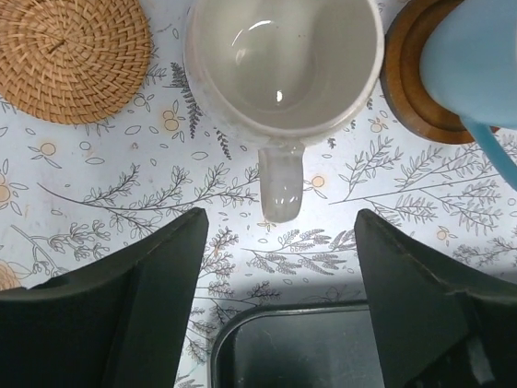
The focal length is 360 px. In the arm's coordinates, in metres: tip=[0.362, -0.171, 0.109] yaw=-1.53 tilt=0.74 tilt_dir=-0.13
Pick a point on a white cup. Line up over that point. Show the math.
White cup: pixel (283, 46)
Where the gripper would land: (275, 208)
Error right in the image ≈ 0.013 m
Error up in the image ≈ 0.084 m
Image right, in the arm's axes = (cos(yaw), sin(yaw)) = (cos(-1.53), sin(-1.53)) = (0.041, -0.999)
Image up, in the arm's axes = (-sin(yaw), cos(yaw)) = (0.999, 0.041)
Move = error right × image right + error up × image up = 0.013 × (0.041, -0.999) + 0.084 × (0.999, 0.041) = (0.084, -0.010) m
Goal = tip + move = (0.362, -0.171) + (0.084, -0.010) = (0.446, -0.181) m
Length of the move = √(0.084² + (-0.010)²) = 0.085 m
Lined up before the move (within 0.02 m)? 0.085 ≥ 0.02, so no
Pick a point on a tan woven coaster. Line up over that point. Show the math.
Tan woven coaster: pixel (70, 33)
Where the gripper would land: (275, 208)
Error right in the image ≈ -0.112 m
Error up in the image ≈ 0.091 m
Image right, in the arm's axes = (cos(yaw), sin(yaw)) = (cos(-1.53), sin(-1.53)) = (0.041, -0.999)
Image up, in the arm's axes = (-sin(yaw), cos(yaw)) = (0.999, 0.041)
Move = error right × image right + error up × image up = -0.112 × (0.041, -0.999) + 0.091 × (0.999, 0.041) = (0.086, 0.116) m
Goal = tip + move = (0.362, -0.171) + (0.086, 0.116) = (0.448, -0.055) m
Length of the move = √(0.086² + 0.116²) = 0.144 m
Lined up before the move (within 0.02 m)? 0.144 ≥ 0.02, so no
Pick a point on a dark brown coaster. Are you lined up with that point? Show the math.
Dark brown coaster: pixel (417, 111)
Where the gripper would land: (275, 208)
Error right in the image ≈ 0.107 m
Error up in the image ≈ 0.047 m
Image right, in the arm's axes = (cos(yaw), sin(yaw)) = (cos(-1.53), sin(-1.53)) = (0.041, -0.999)
Image up, in the arm's axes = (-sin(yaw), cos(yaw)) = (0.999, 0.041)
Move = error right × image right + error up × image up = 0.107 × (0.041, -0.999) + 0.047 × (0.999, 0.041) = (0.051, -0.105) m
Goal = tip + move = (0.362, -0.171) + (0.051, -0.105) = (0.413, -0.276) m
Length of the move = √(0.051² + (-0.105)²) = 0.117 m
Lined up (within 0.02 m)? 0.117 ≥ 0.02, so no
